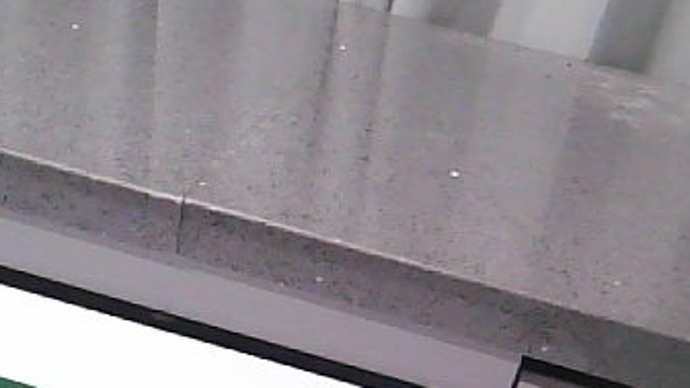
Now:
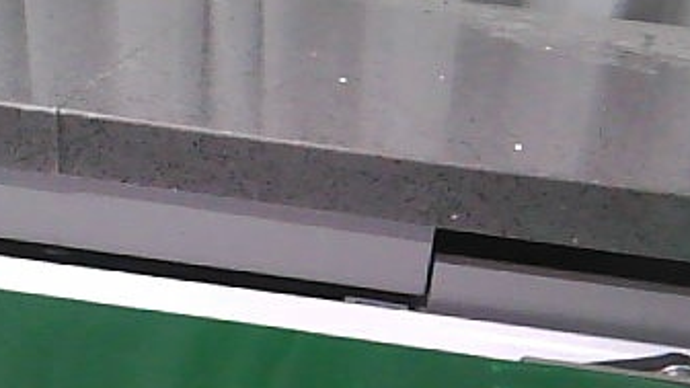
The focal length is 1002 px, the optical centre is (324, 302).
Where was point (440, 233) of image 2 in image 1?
[527, 360]
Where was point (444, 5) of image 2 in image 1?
[567, 67]
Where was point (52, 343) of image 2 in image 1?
out of view
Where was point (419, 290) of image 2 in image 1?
out of view
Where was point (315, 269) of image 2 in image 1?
[403, 371]
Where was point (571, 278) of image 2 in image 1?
out of view
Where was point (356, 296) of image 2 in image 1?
out of view
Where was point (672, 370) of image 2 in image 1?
out of view
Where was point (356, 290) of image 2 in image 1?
out of view
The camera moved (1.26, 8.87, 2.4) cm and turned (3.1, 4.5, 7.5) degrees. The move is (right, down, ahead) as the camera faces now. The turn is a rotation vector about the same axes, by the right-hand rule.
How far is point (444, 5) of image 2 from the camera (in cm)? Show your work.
Match in image 1: (567, 67)
Lens distortion: small
Without the rotation = (567, 67) rotated by (-3.1, -4.5, -7.5) degrees = (455, 103)
Shift in y = 103 - 5 = 98 px
Pixels from centre = 103 - 302 = -199 px
Depth = (focal length · move down - pixels from centre · move ahead) / shift = (1002 · 8.87 - (-199) · 2.4) / 98 = (8887.74 - (-477.6)) / 98 = 9365.34 / 98 = 95.6 cm
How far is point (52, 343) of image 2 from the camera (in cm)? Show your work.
Match in image 1: out of view, so can't triangulate
Depth by eye ≈ 38.1 cm
